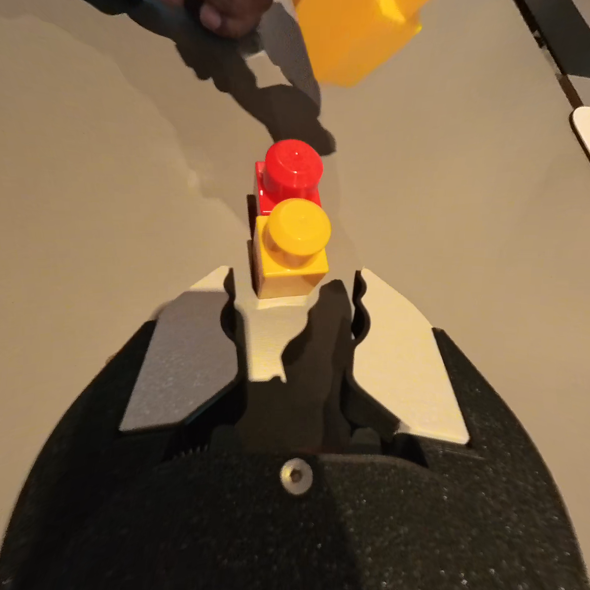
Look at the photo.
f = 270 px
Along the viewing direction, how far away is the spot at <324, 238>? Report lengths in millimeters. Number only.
111
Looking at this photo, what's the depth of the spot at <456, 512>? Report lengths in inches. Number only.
2
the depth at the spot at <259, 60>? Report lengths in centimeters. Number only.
21
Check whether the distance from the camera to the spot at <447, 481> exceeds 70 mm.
no
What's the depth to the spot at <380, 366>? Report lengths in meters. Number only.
0.07
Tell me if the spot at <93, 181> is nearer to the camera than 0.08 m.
no
